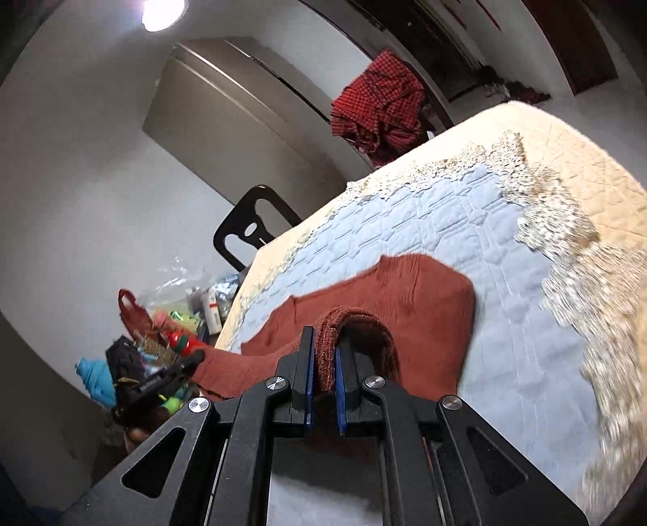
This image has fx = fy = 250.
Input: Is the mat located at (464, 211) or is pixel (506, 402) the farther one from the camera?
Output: the mat located at (464, 211)
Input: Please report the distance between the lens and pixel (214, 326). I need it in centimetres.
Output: 69.3 centimetres
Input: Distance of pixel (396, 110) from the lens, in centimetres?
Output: 81.5 centimetres
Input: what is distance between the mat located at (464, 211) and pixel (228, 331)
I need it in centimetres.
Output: 58.2 centimetres
